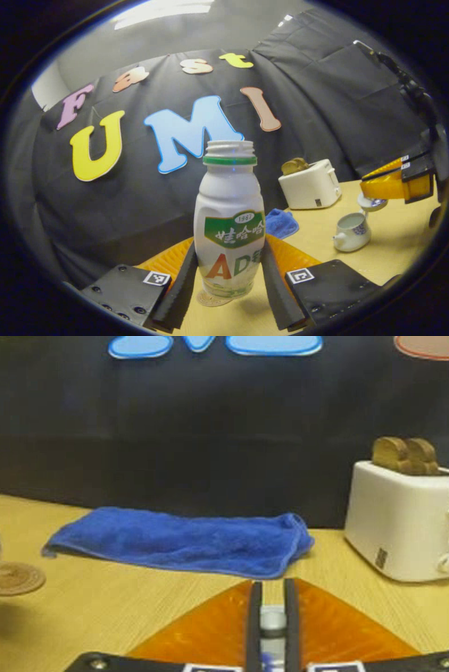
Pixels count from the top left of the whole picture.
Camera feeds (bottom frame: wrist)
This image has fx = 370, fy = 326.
> Is the white toaster @ (417, 519) farther from the camera than the lid knob @ (272, 625), or is it the other way around?
the white toaster
> Which lies at the greater depth: point (87, 349) or the blue cloth @ (185, 540)?
point (87, 349)
> At what distance from the camera does point (412, 419) appear?
22.0 inches
